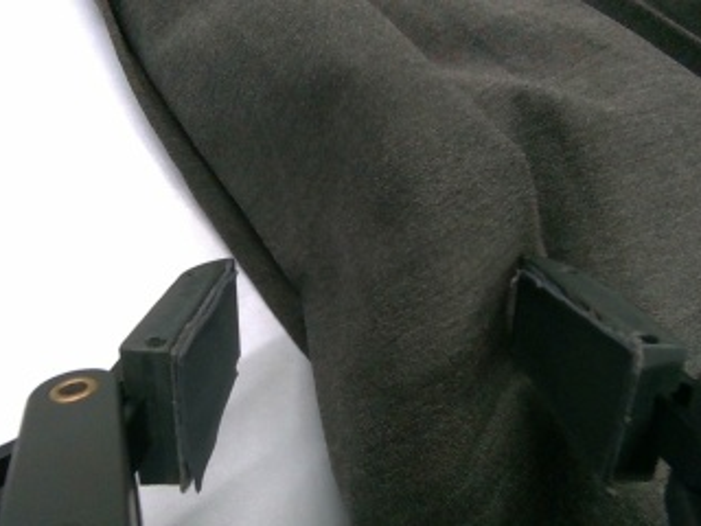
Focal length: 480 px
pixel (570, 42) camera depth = 18 cm
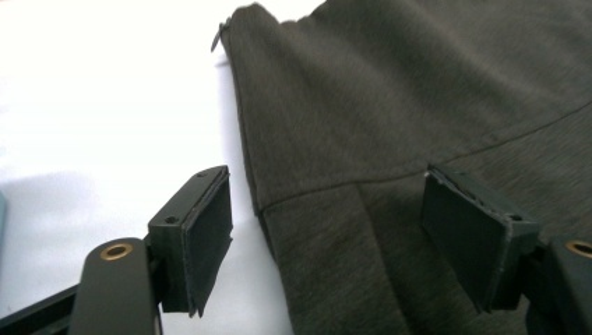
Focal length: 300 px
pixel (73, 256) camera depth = 12 cm
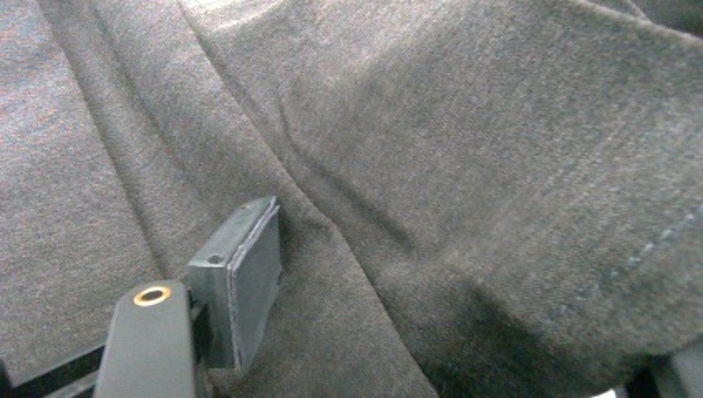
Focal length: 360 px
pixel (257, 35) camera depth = 12 cm
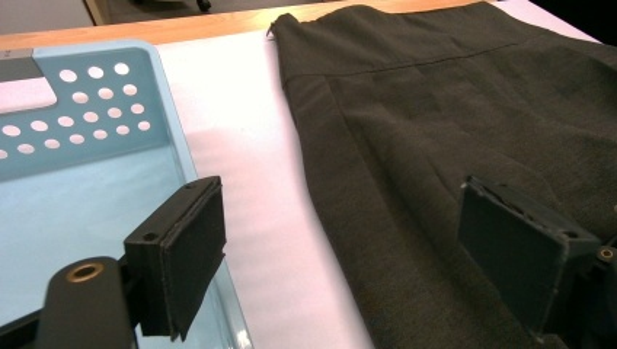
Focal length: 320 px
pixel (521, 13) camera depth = 50 cm
